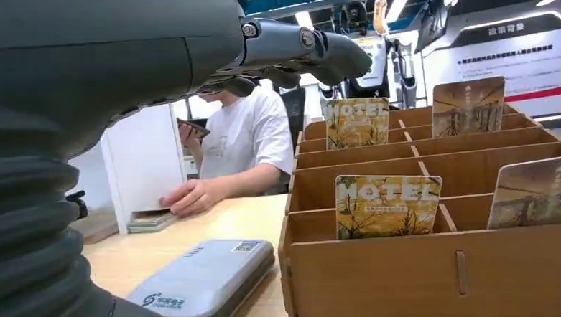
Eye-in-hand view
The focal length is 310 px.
Query: Out of the spot at column 210, row 199 and the spot at column 447, row 118, which one is the farther away?
Result: The spot at column 210, row 199.
Query: How far back from the lens is the spot at column 473, row 163?
Result: 218 mm.
Query: When you look at this picture and think about how far things are from the camera, which would you say is nearer, the spot at column 488, row 155 or the spot at column 371, row 294?
Result: The spot at column 371, row 294.
